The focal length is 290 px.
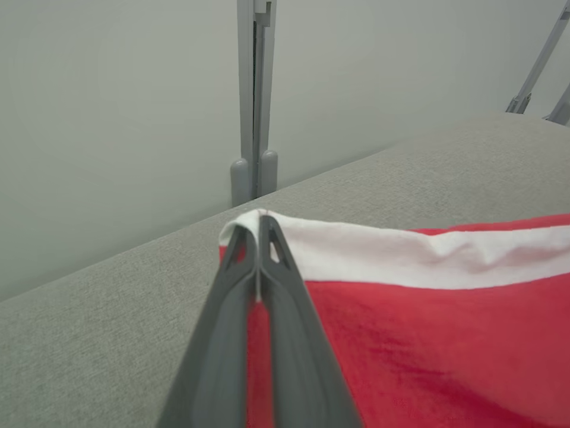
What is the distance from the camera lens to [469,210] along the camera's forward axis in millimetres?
307

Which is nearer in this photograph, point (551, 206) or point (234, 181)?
point (551, 206)

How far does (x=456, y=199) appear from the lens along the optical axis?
321 millimetres

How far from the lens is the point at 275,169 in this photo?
588 millimetres

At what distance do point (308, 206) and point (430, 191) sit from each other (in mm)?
138

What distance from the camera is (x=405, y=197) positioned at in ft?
1.048

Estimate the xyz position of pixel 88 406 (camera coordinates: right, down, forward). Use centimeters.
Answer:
(-11.3, 11.1, 15.7)

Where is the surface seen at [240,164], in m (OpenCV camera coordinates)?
(-0.084, -0.092, 0.538)

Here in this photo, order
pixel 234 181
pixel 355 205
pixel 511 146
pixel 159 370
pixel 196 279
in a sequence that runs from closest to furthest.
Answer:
pixel 159 370 → pixel 196 279 → pixel 355 205 → pixel 511 146 → pixel 234 181

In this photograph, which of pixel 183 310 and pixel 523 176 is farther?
pixel 523 176

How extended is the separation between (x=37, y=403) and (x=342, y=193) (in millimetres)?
302

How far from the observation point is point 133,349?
0.601 ft

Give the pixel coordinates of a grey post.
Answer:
(253,89)

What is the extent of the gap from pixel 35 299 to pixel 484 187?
45.3 centimetres

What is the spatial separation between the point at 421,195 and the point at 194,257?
0.802ft

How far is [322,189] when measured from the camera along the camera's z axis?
33.3 cm

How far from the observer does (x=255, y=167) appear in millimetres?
568

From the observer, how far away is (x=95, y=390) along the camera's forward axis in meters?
0.163
